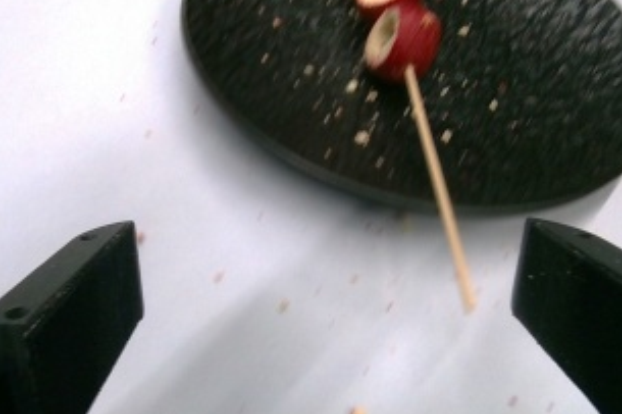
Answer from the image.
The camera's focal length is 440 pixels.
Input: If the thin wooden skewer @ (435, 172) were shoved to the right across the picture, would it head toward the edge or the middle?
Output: the edge
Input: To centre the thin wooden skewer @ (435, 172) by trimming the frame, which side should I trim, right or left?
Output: left
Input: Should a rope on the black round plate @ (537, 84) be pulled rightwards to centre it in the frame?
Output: no
